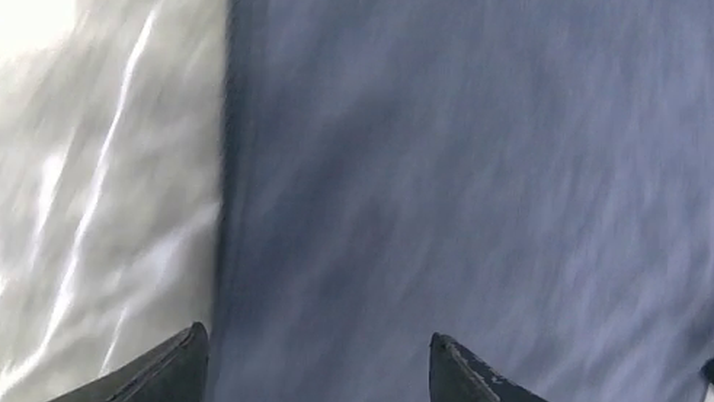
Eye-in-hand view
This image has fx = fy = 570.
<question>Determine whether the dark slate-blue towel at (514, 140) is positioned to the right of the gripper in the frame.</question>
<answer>yep</answer>
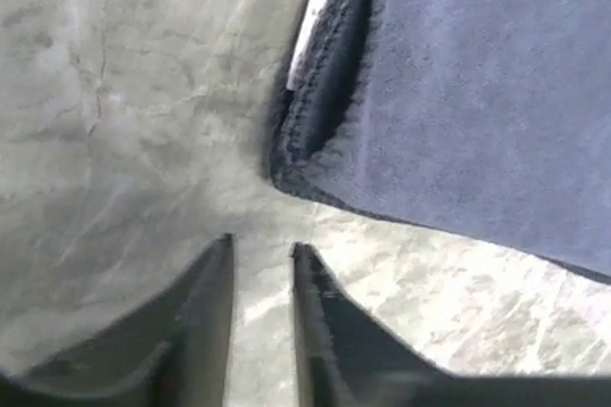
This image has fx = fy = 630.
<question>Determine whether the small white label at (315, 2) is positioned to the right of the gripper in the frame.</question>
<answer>yep</answer>
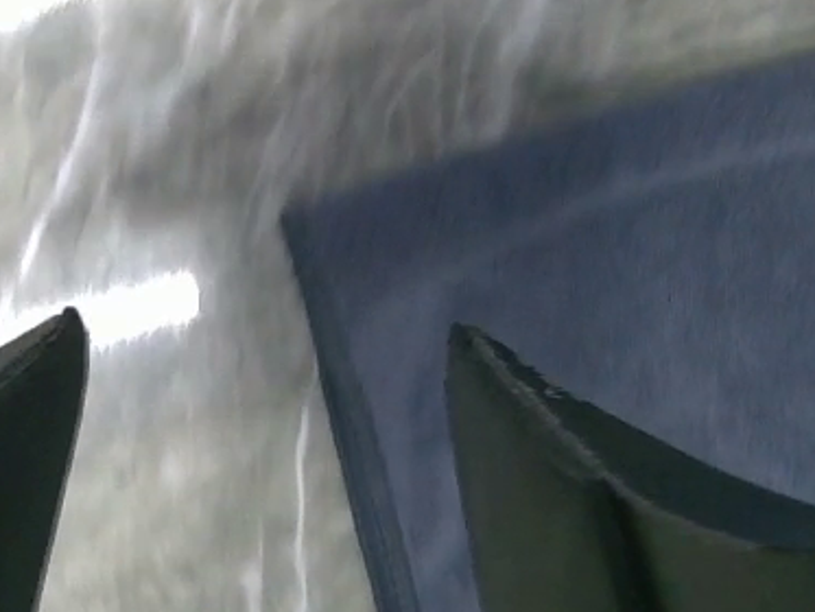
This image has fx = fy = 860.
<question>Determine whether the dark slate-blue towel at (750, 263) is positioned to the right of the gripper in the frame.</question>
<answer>yep</answer>
